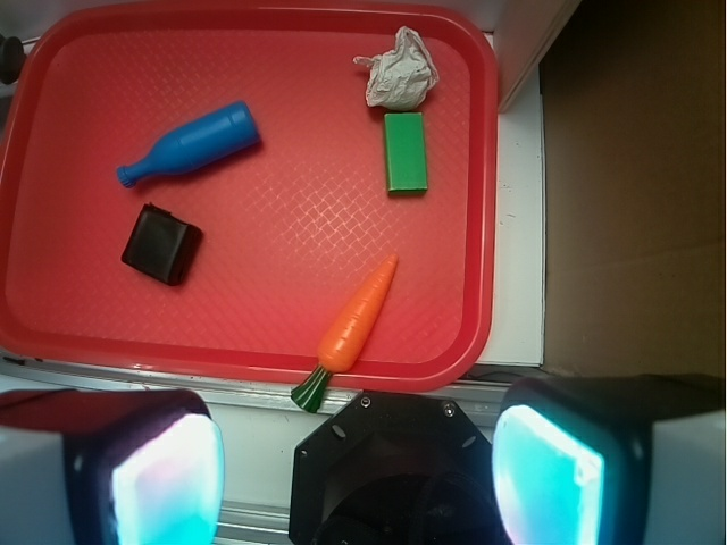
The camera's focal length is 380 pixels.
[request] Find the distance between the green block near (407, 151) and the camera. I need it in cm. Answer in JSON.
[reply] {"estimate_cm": 28.8}
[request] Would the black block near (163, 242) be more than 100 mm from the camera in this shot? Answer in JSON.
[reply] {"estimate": true}
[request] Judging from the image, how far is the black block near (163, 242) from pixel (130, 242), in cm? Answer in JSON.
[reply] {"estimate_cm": 2.6}
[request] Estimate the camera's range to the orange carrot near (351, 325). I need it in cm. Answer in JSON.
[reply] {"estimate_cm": 27.3}
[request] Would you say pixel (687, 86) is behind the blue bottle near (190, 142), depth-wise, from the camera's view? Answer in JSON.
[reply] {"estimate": false}
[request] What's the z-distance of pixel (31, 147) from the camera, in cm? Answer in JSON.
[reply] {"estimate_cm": 31.3}
